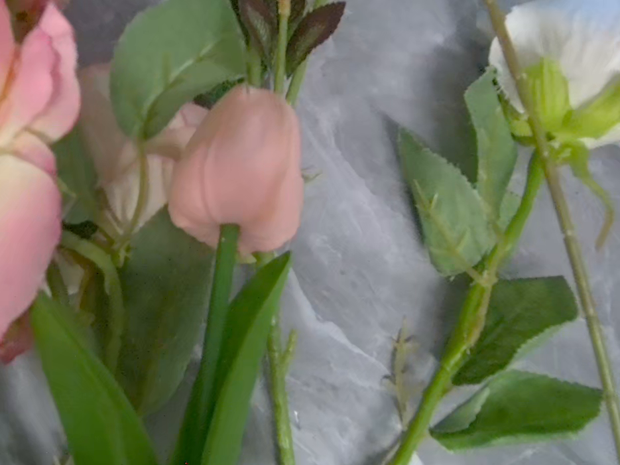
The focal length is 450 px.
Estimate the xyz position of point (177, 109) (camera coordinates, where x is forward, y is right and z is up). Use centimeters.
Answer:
(10.7, -3.4, 2.9)

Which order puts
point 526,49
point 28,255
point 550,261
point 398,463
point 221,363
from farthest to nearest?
point 550,261
point 526,49
point 398,463
point 221,363
point 28,255

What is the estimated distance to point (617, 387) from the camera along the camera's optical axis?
0.22 meters

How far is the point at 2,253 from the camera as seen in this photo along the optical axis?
6.4cm

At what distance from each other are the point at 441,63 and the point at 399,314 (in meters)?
0.10

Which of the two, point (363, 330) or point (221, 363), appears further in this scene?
point (363, 330)

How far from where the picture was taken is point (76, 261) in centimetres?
10.3

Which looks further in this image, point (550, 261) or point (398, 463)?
point (550, 261)

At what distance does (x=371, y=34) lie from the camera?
20.3 cm

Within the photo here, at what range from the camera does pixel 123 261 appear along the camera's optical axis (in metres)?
0.11

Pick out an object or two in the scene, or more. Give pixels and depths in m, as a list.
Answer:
- peach artificial tulip (236, 169): 0.097 m
- grey marble tabletop (355, 288): 0.179 m

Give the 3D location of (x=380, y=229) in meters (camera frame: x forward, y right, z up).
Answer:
(0.188, 0.025, 0.001)

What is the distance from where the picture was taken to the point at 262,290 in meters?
0.11

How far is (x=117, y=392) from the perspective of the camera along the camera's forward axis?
0.09 meters

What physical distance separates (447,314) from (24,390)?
6.21 inches

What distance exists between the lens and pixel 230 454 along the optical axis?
3.89 inches

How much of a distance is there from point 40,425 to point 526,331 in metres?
0.17

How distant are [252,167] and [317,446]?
108mm
